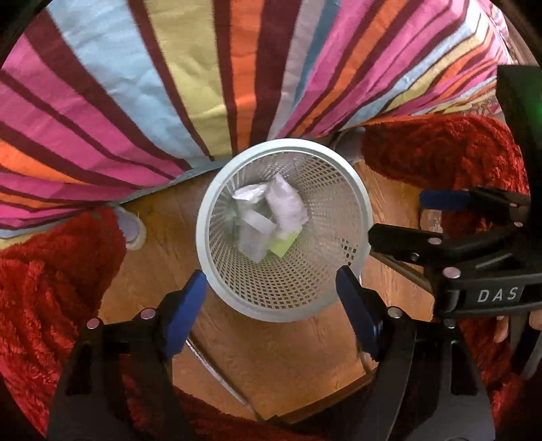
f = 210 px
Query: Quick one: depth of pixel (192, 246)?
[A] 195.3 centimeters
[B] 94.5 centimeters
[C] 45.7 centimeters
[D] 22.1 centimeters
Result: [C]
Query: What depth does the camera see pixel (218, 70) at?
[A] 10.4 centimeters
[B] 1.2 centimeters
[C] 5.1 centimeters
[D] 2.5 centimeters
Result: [A]
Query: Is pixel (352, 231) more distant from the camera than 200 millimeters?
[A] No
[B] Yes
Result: [B]
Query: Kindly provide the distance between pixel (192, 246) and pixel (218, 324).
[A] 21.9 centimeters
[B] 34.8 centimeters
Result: [A]
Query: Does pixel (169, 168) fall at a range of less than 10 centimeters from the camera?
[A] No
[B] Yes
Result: [A]
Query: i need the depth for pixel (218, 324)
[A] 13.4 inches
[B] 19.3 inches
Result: [B]
